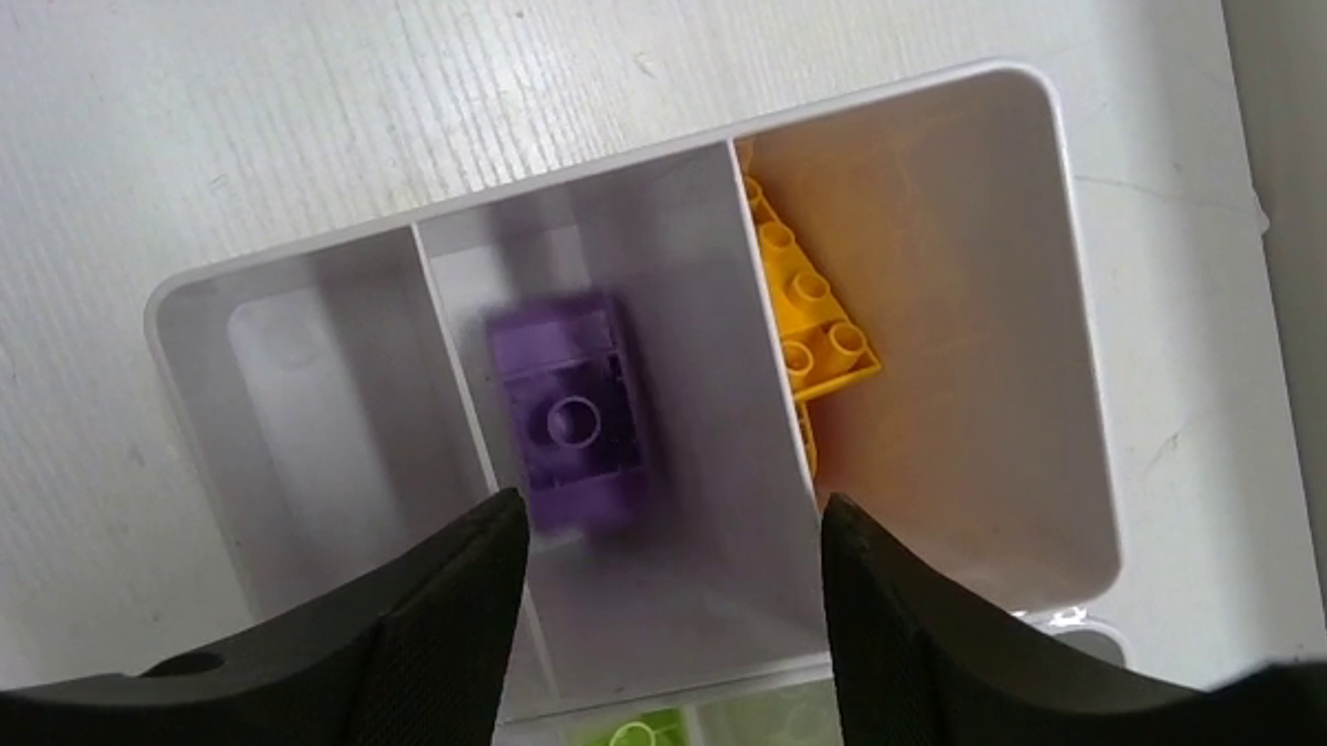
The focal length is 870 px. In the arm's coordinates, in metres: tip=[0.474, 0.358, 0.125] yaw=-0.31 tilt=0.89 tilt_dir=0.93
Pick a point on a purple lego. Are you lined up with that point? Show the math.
Purple lego: pixel (557, 349)
Where the gripper would land if lowered vertically: (587, 472)
Error right in the picture ~ -0.008 m
Error up in the picture ~ 0.029 m
Picture right, in the arm's axes = (cos(yaw), sin(yaw)) = (cos(-0.31), sin(-0.31)) = (0.952, -0.305)
Picture up, in the arm's axes = (-sin(yaw), cos(yaw)) = (0.305, 0.952)
Move = error right * picture right + error up * picture up = -0.008 * (0.952, -0.305) + 0.029 * (0.305, 0.952) = (0.001, 0.030) m
Target = tip + move = (0.474, 0.358) + (0.001, 0.030) = (0.475, 0.388) m
Distance to move = sqrt(0.001**2 + 0.030**2) = 0.030 m
Lined up (within 0.02 m)? 0.030 >= 0.02, so no
